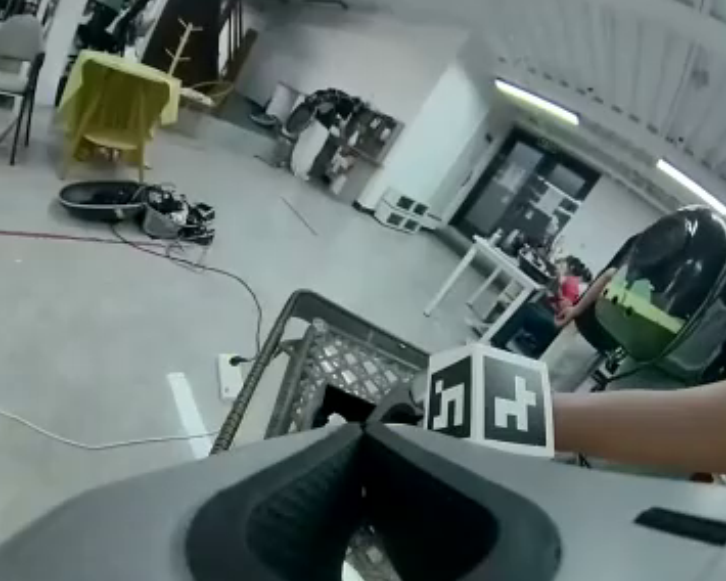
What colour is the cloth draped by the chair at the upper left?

The cloth is yellow.

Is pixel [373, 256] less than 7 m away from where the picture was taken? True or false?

true

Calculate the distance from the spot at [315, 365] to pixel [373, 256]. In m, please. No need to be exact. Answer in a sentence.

The actual distance between the spot at [315, 365] and pixel [373, 256] is close to 2.5 m.

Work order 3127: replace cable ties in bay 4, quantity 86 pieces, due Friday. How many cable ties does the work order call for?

86 pieces

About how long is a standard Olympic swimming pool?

A standard Olympic swimming pool is 50 metres long.

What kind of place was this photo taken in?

It was taken in a large indoor room that looks like a workshop, with a pale grey floor.

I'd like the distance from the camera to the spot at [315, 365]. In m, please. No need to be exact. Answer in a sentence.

The depth of the spot at [315, 365] is 0.5 m.

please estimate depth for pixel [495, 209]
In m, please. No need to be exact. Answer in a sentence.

In this image, the depth of pixel [495, 209] is roughly 5.0 m.

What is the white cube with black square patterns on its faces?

It is a cube with printed visual markers, of the kind used for tracking.

